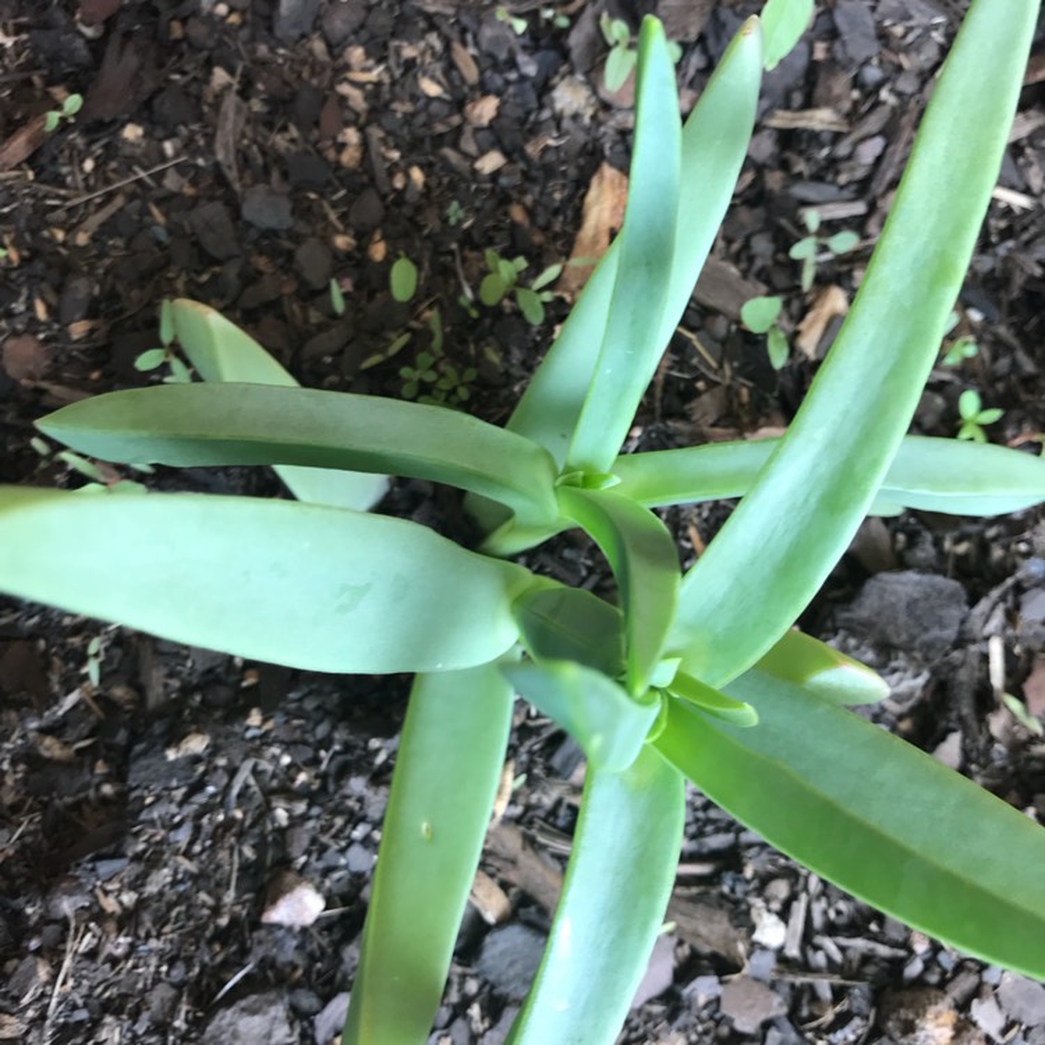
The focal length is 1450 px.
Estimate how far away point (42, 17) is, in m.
0.359
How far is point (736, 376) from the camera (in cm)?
36.1
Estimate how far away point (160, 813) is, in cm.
32.2
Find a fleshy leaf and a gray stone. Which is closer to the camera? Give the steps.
Fleshy leaf: pixel (310, 438), depth ~ 25.7 cm
Gray stone: pixel (909, 612), depth ~ 34.6 cm
Depths: 25.7 < 34.6
Closer to the camera: fleshy leaf
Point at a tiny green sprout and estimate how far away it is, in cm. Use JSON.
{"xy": [818, 245], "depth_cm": 37.0}
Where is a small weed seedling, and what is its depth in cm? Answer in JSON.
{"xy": [436, 374], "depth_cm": 34.6}
